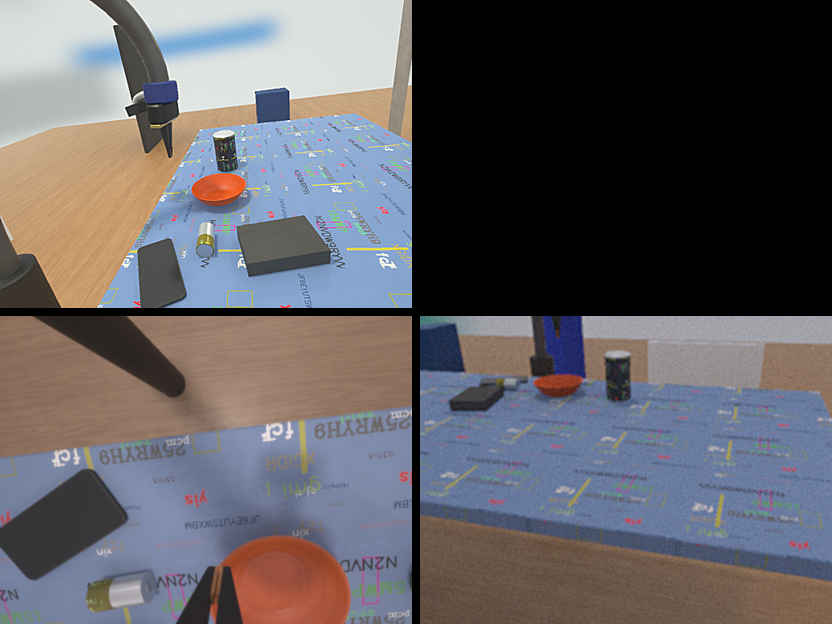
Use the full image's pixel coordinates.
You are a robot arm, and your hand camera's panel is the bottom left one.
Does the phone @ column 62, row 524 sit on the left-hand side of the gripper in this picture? Yes.
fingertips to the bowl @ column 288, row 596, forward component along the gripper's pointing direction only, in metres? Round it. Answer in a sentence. The approach depth from the fingertips to the bowl @ column 288, row 596 is about 0.13 metres.
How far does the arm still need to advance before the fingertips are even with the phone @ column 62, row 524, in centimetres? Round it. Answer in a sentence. Ignoring sideways offset, the phone @ column 62, row 524 is ahead of the fingertips along the approach axis by 14 centimetres.
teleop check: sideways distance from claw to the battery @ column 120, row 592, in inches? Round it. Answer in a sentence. The TCP must translate sideways to align with the battery @ column 120, row 592, by 4 inches to the left.
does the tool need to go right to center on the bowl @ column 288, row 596 Yes.
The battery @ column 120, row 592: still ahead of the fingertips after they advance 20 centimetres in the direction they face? No.
